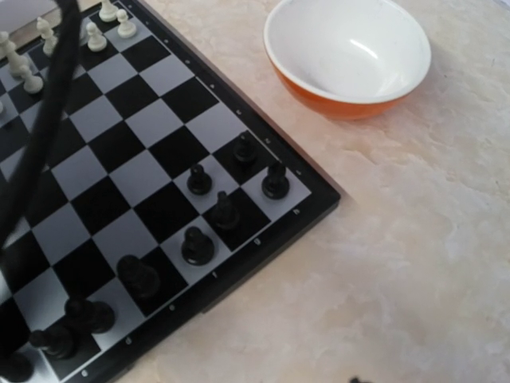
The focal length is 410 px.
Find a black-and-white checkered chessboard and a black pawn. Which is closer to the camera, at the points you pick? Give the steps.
Black-and-white checkered chessboard: pixel (151, 113), depth ~ 28.7 cm
Black pawn: pixel (139, 277), depth ~ 20.2 cm
Depths: 20.2 < 28.7
Closer: black pawn
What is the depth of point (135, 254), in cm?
24.0
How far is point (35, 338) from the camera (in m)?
0.187
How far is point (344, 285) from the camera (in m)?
0.248
